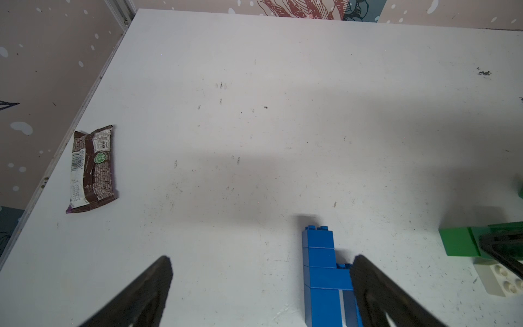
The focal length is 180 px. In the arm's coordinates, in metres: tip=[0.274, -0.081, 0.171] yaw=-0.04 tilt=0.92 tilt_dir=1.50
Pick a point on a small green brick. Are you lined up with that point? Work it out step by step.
Small green brick: pixel (458, 240)
Where the gripper would land if lowered straight down: (255, 258)
Gap right in the picture ≈ 0.256 m
Gap up in the picture ≈ 0.019 m
Picture right, in the arm's axes = (cos(yaw), sin(yaw)) = (cos(-0.04), sin(-0.04)) = (0.999, -0.040)
Picture up, in the arm's axes = (-sin(yaw), cos(yaw)) = (0.040, 0.999)
Move = gap right * picture right + gap up * picture up = 0.256 * (0.999, -0.040) + 0.019 * (0.040, 0.999) = (0.257, 0.009) m
Target = tip + move = (0.274, -0.081) + (0.257, 0.009) = (0.531, -0.072) m
Distance to move = sqrt(0.257^2 + 0.009^2) = 0.257 m
Lined up (within 0.02 m)? 0.257 >= 0.02, so no
